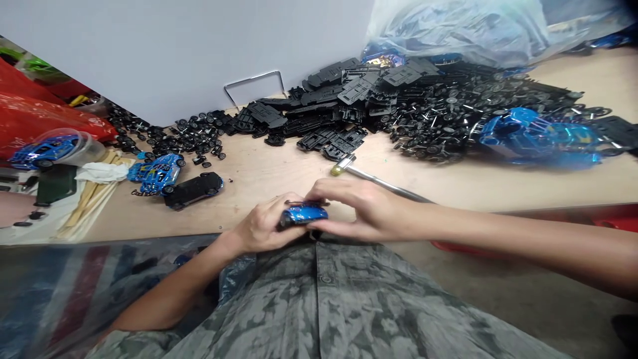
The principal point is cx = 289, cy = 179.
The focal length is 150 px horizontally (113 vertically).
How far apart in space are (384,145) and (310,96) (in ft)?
0.795

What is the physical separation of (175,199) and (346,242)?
378 millimetres

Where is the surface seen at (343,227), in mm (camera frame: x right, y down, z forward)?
(57, 68, 165)

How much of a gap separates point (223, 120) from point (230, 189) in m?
0.266

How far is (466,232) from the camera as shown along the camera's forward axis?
140mm

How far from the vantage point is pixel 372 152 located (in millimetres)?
344

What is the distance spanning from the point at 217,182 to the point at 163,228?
178mm

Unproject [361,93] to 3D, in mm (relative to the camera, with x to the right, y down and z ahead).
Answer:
(159, -252, 345)

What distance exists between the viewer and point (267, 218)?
0.638 ft

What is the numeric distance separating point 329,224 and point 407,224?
0.072 metres

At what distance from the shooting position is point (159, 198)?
1.202ft

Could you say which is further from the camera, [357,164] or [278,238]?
[357,164]

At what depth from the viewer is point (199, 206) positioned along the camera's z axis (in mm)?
343

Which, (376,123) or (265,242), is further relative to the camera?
(376,123)

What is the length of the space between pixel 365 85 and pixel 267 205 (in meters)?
0.409

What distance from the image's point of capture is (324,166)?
1.119 ft

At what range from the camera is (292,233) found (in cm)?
20.1

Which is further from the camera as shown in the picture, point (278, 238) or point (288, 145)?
point (288, 145)

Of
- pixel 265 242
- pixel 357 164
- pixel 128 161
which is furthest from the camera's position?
pixel 128 161

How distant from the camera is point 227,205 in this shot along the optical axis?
1.099 ft

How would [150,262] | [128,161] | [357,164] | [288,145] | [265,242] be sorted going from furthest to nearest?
[150,262] → [128,161] → [288,145] → [357,164] → [265,242]

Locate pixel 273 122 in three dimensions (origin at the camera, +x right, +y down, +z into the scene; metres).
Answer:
(-0.041, -0.182, 0.377)

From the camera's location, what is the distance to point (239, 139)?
0.407 metres
